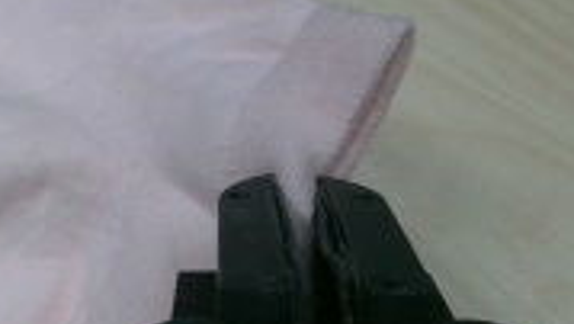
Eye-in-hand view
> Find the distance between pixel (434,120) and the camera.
0.192 m
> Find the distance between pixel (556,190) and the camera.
0.184 m
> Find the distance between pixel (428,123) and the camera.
0.192 m
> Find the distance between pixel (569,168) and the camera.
0.187 m
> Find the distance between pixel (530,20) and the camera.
0.206 m
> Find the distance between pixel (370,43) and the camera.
0.102 m
